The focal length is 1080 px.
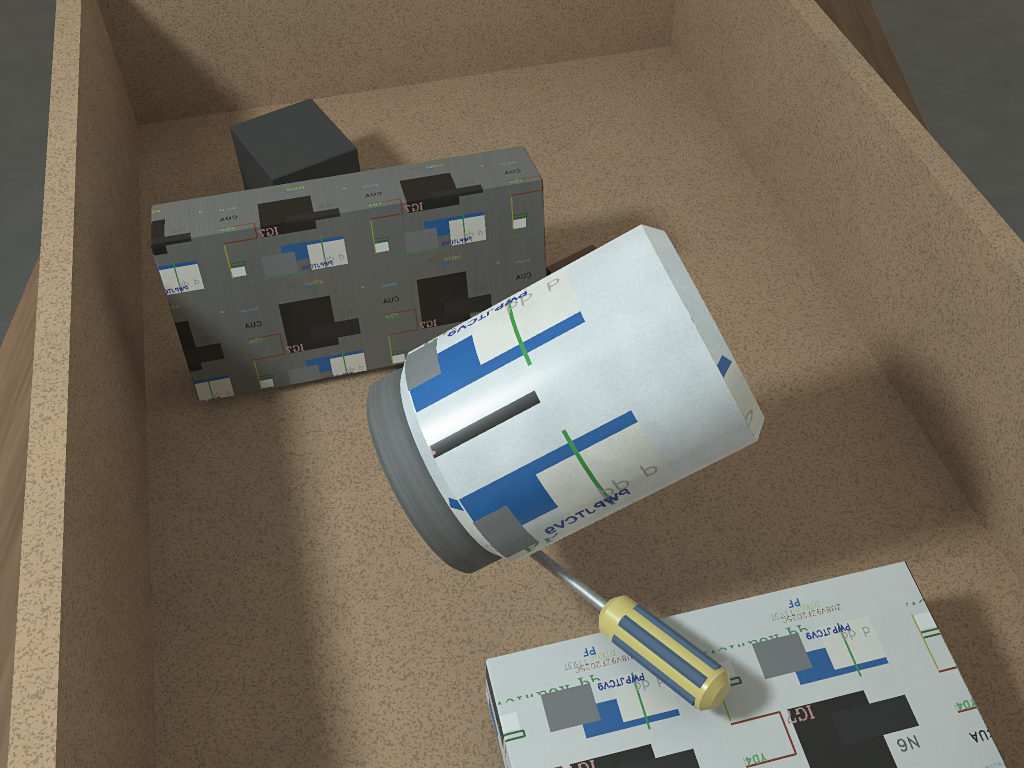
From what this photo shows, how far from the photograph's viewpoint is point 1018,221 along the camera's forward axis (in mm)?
1567

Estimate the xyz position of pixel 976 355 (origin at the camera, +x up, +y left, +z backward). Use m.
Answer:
(0.013, -0.205, -0.476)

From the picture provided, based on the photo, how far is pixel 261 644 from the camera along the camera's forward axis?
0.461 m

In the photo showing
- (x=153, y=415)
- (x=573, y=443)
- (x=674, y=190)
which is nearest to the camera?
(x=573, y=443)

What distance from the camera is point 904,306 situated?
0.527 metres

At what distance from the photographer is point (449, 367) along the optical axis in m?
0.374

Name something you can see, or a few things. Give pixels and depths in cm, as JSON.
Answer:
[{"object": "screwdriver", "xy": [652, 643], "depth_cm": 38.5}, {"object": "box", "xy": [345, 266], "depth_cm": 51.7}]

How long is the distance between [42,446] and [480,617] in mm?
192

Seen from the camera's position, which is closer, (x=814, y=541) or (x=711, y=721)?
(x=711, y=721)

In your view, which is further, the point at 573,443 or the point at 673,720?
the point at 673,720

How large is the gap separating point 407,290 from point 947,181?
0.255 m

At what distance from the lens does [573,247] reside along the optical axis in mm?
629

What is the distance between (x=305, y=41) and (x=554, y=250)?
0.747ft

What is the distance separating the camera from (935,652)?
0.406m

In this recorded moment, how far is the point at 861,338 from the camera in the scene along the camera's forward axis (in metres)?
0.577

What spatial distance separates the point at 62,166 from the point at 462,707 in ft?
0.990

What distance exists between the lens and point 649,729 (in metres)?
0.388

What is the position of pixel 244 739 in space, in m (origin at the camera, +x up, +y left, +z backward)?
(-0.143, 0.107, -0.433)
